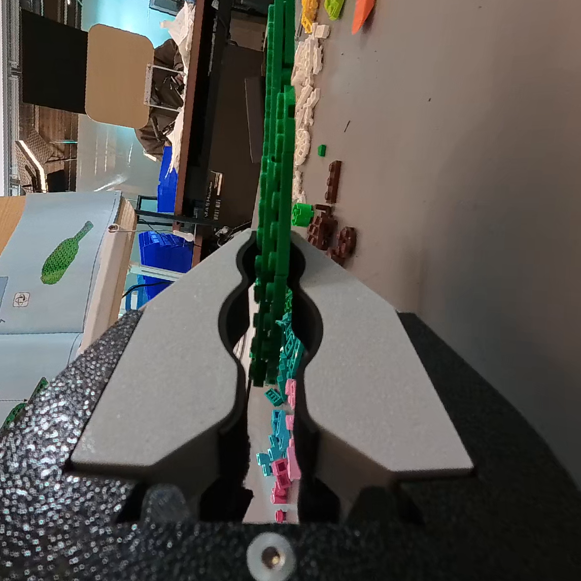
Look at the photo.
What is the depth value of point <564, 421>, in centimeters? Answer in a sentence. The range from the camera to point <564, 421> is 9.0 cm.
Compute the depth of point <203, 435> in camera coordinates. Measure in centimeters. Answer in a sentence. The camera is separated from point <203, 435> by 6.8 cm.
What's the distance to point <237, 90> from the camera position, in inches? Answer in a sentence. Seen from the camera, point <237, 90> lies at a depth of 22.7 in.
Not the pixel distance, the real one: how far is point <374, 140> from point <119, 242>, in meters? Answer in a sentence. Measured in 3D, the distance from point <374, 140> to point <119, 242> is 0.362 m.
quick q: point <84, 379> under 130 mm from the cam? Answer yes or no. Yes
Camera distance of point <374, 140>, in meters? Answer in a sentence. The camera sees point <374, 140> at a depth of 0.195 m.
